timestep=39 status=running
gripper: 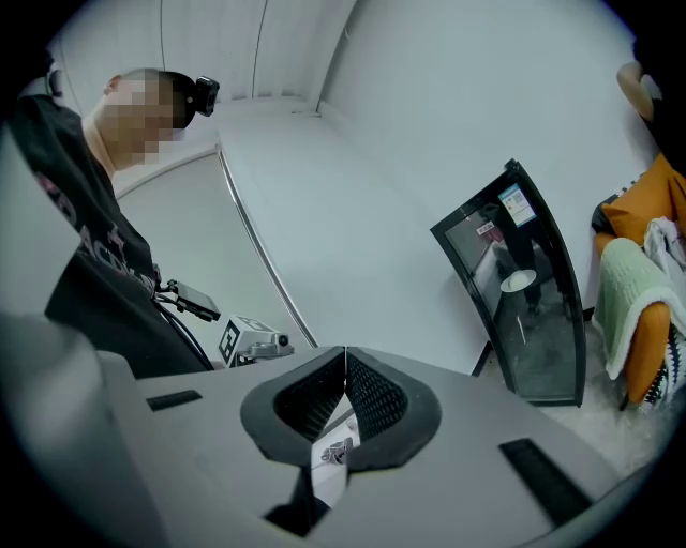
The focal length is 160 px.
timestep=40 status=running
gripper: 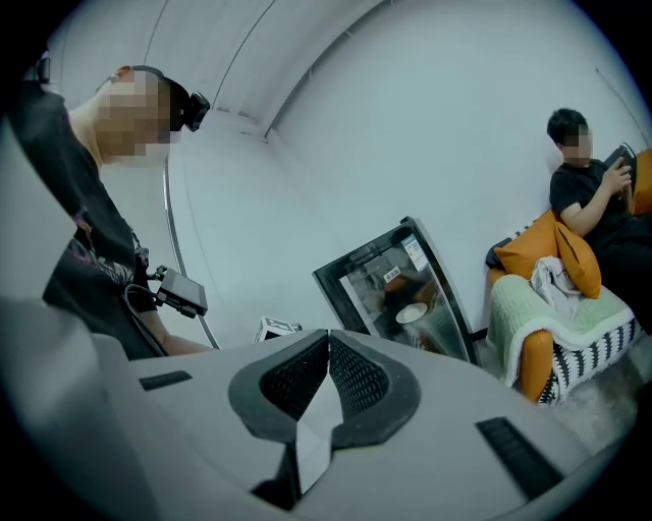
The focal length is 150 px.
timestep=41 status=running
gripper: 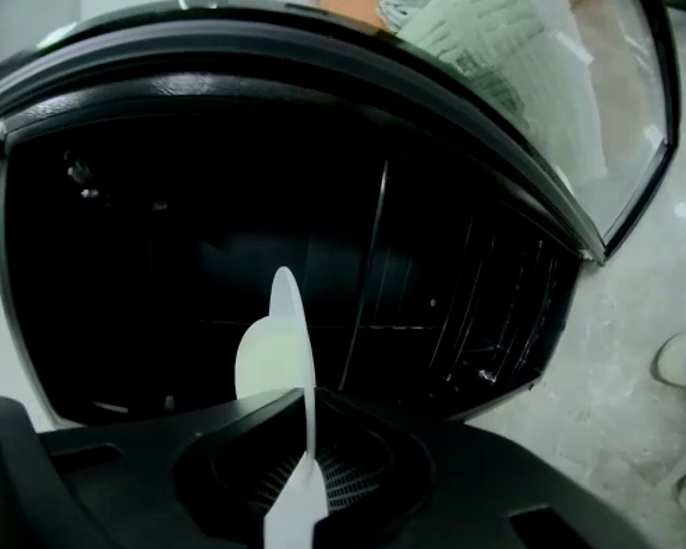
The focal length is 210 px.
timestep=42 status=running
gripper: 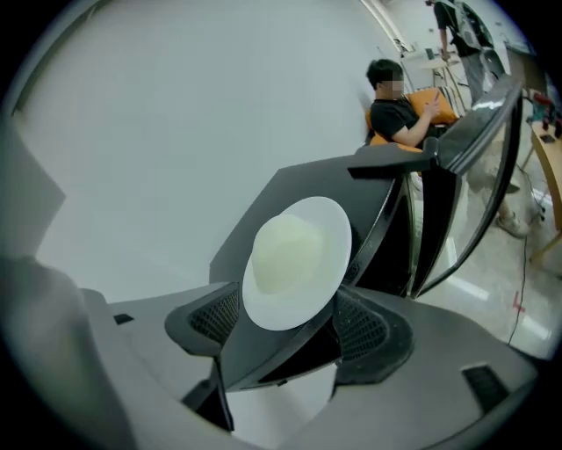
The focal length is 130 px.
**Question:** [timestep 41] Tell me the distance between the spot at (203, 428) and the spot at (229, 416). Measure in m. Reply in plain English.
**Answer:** About 0.012 m, straight-line.

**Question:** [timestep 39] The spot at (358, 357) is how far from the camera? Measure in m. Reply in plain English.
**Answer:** Estimated at 0.089 m.

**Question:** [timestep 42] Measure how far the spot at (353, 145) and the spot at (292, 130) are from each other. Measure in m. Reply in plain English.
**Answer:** Close to 0.392 m.

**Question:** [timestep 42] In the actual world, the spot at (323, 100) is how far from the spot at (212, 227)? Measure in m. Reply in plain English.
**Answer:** approx 0.786 m

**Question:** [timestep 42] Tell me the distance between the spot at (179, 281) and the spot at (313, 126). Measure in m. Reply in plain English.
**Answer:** It comes to 0.884 m.

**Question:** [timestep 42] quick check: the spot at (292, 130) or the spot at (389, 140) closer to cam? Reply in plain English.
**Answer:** the spot at (292, 130)

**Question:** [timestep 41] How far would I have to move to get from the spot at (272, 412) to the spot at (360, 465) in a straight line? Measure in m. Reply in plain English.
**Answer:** Roughly 0.041 m.

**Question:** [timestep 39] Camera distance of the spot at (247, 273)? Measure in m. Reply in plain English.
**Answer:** Estimated at 0.730 m.

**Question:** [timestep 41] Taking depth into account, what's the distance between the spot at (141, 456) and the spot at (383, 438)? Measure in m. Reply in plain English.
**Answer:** 0.072 m

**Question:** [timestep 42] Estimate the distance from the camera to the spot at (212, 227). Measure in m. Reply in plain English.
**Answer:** Looks like 0.455 m.

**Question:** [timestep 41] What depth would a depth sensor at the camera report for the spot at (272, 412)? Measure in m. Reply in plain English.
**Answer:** 0.069 m.

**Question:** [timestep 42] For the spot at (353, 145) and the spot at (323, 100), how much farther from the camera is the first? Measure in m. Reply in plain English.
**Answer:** About 0.128 m further away.

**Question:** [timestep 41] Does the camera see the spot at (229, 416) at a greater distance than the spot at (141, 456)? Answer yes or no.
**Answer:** Yes.

